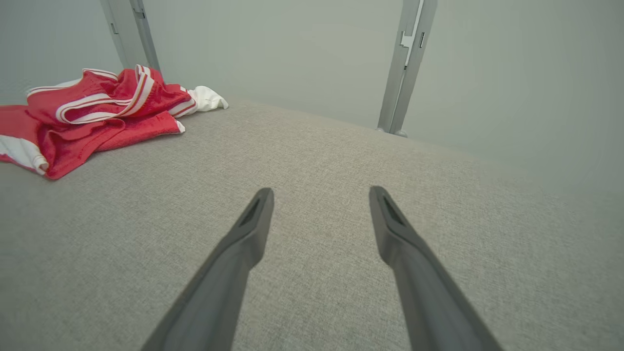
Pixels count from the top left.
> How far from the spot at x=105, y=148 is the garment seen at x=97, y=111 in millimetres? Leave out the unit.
88
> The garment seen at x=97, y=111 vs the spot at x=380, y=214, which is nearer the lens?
spot at x=380, y=214
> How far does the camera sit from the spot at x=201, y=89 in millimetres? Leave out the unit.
454
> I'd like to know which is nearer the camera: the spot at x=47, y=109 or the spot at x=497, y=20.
spot at x=47, y=109
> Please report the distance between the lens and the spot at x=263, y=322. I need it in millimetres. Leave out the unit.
165
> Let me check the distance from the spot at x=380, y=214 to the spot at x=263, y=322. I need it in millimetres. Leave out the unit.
129
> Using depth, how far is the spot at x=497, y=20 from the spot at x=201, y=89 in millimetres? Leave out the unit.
644
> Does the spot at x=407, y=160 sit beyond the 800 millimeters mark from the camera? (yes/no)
no
